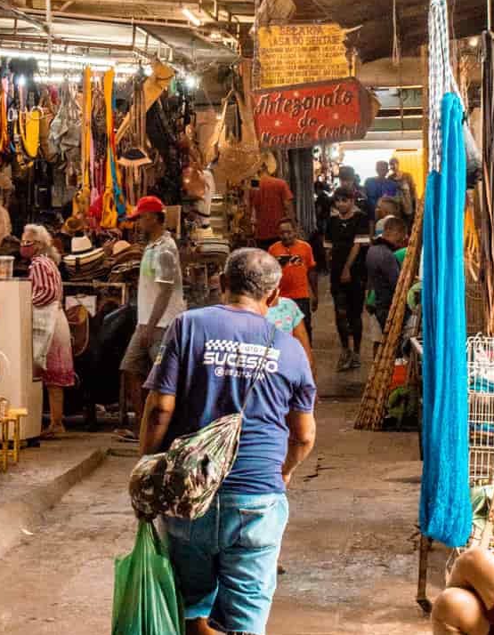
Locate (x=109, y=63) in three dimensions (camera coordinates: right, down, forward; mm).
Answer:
(-1798, -3335, 16300)

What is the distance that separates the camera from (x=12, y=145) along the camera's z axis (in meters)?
14.2

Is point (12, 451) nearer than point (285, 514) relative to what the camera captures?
No

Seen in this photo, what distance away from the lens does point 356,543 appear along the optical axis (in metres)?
8.52

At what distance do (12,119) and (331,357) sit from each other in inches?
236

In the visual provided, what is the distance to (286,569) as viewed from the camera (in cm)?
794

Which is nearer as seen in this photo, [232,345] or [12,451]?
[232,345]

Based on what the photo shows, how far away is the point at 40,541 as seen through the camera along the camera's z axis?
8.80 metres

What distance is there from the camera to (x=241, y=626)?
4.89m

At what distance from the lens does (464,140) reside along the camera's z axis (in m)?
6.39

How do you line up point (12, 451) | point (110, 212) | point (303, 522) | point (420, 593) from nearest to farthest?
point (420, 593), point (303, 522), point (12, 451), point (110, 212)

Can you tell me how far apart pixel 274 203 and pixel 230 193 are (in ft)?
2.51

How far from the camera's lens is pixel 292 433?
16.8ft

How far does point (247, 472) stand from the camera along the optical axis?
4899mm

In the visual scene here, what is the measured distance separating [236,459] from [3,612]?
279cm

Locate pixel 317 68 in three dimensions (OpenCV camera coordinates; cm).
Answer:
(67, -238, 1180)

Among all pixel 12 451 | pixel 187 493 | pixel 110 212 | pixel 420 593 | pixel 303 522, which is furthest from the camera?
pixel 110 212

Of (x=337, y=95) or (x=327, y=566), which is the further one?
(x=337, y=95)

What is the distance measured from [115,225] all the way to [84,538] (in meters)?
6.17

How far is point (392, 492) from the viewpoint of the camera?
32.9 ft

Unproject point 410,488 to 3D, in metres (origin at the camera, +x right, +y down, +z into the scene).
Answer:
(1.33, 1.39, 10.12)

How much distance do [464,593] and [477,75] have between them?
254 inches

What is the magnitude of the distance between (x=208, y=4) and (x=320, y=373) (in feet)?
16.5
